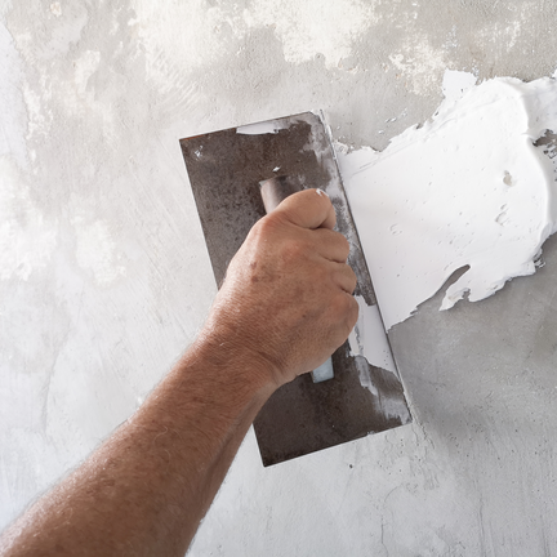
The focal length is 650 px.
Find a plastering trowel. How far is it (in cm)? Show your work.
Pixel: (228, 221)
Edges: (246, 125), (350, 440)
Apparent size = sqrt((350 - 246)^2 + (440 - 125)^2) = 332 px
Physical size ≈ 25.8 cm
Distance from the camera = focal length * physical size / apparent size = 650 * 25.8 / 332 = 50.5 cm
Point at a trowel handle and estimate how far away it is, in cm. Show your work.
Pixel: (271, 203)
Edges: (273, 179), (325, 378)
Apparent size = sqrt((325 - 273)^2 + (378 - 179)^2) = 206 px
Physical size ≈ 15.7 cm
Distance from the camera = focal length * physical size / apparent size = 650 * 15.7 / 206 = 49.5 cm
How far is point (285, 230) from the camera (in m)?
0.46
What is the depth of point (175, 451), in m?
0.39
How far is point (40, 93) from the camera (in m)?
0.62
